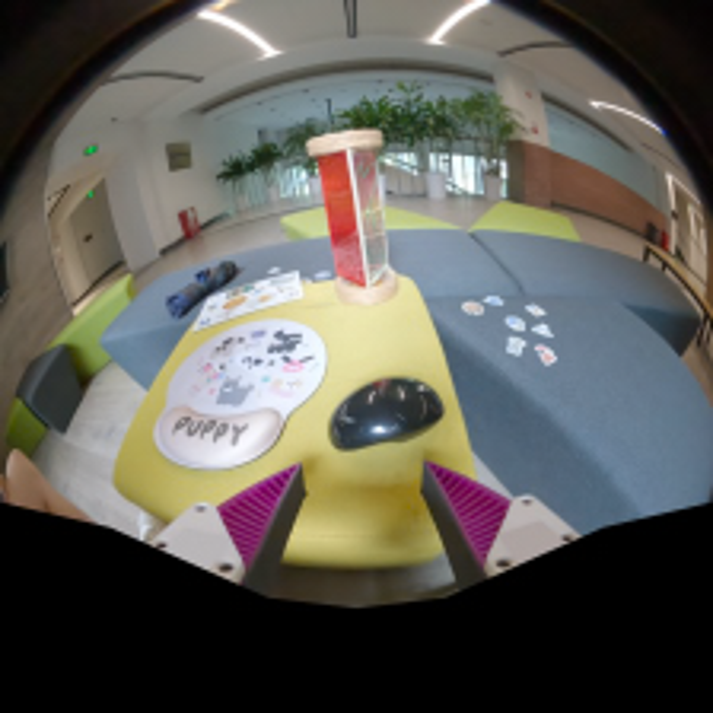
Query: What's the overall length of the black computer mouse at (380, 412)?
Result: ~9.5cm
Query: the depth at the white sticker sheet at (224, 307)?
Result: ~48.5cm
